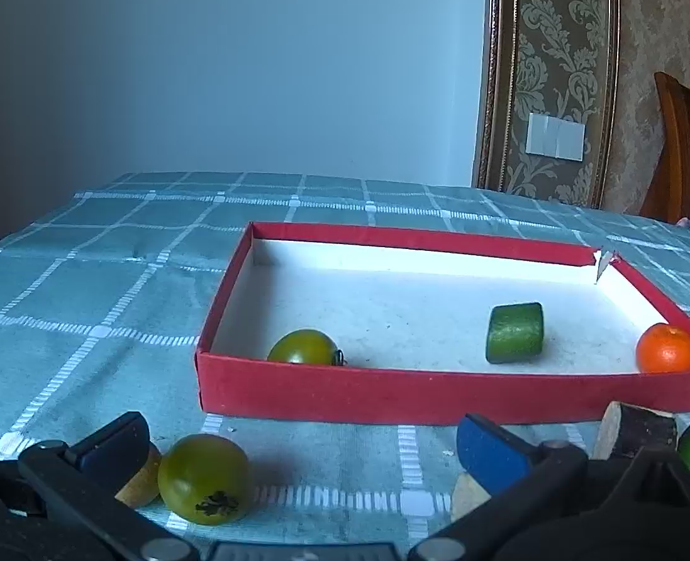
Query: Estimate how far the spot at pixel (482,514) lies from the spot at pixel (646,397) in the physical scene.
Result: roughly 0.203 m
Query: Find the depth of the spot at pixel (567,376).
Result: roughly 0.201 m
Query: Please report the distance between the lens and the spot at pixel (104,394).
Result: roughly 0.208 m
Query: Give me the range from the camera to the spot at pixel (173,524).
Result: roughly 0.146 m
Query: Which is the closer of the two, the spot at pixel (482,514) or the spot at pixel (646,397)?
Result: the spot at pixel (482,514)
